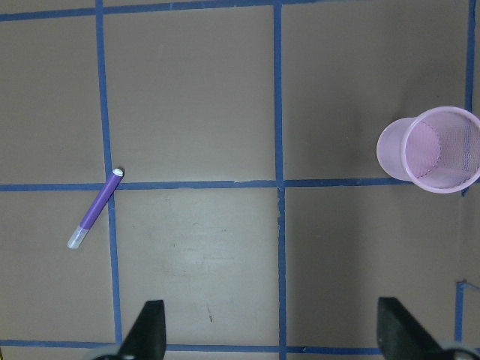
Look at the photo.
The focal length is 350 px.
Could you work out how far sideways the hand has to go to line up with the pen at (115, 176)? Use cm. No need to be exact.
Roughly 19 cm left.

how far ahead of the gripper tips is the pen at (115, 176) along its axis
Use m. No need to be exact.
The pen at (115, 176) is 0.32 m ahead.

